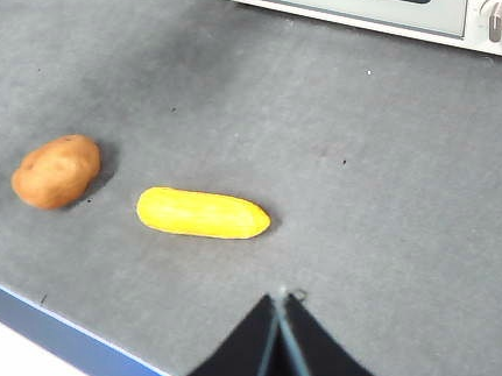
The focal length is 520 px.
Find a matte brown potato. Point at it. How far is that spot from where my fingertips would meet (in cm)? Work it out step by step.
Where the fingertips would meet: at (280, 306), depth ≈ 13.4 cm
Matte brown potato: at (56, 171), depth ≈ 53.4 cm
Ahead = object depth − fingertip depth = 53.4 − 13.4 = 40.0 cm
Right of the fingertips ≈ -22.7 cm
Down from the fingertips ≈ -6.0 cm
Straight-line distance = √(ahead² + right² + down²) = √(40.0² + (-22.7)² + (-6.0)²) = 46.4 cm
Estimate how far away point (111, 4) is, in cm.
71.8
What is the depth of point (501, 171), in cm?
48.7
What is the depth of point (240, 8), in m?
0.66
